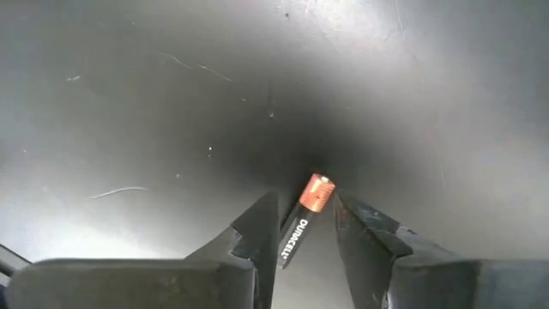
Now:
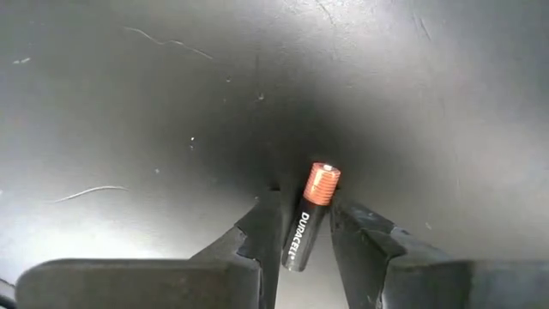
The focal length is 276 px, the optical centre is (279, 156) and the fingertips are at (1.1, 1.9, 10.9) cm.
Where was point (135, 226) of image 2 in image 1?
[153, 223]
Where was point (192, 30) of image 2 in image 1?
[215, 56]
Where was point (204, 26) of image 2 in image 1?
[226, 55]
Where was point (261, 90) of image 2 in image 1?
[271, 109]
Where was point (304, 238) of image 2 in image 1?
[298, 240]
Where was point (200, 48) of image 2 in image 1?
[220, 71]
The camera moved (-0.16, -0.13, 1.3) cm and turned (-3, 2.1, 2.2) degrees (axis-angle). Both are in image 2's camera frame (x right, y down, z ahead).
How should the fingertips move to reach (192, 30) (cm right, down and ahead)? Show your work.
In image 1: (215, 56)
Lens distortion: small, but the point shifts too little to triangulate reliably
Estimated depth ~ 9.3 cm
Right of the camera = (x - centre x) * depth / focal length = (192 - 279) * 9.3 / 276 = -2.9 cm
Down from the camera = (y - centre y) * depth / focal length = (30 - 156) * 9.3 / 276 = -4.2 cm
From the fingertips = (right, down, depth) - fingertips = (-2.9, -4.2, 9.3) - (1.1, 1.9, 10.9) = (-4.0, -6.1, -1.6) cm
Is that point where the fingertips would close? no
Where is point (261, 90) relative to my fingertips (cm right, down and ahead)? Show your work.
In image 1: (271, 109)
Lens distortion: small
Without the rotation = (271, 109) rotated by (3, -2.1, -2.2) degrees = (259, 94)
Parallax in y = 94 - 90 = 4 px, too small to triangulate
Estimated depth ~ 10.0 cm
Right of the camera = (x - centre x) * depth / focal length = (261 - 279) * 10.0 / 276 = -0.7 cm
Down from the camera = (y - centre y) * depth / focal length = (90 - 156) * 10.0 / 276 = -2.4 cm
From the fingertips = (right, down, depth) - fingertips = (-0.7, -2.4, 10.0) - (1.1, 1.9, 10.9) = (-1.8, -4.3, -0.9) cm
Is that point where the fingertips would close? no
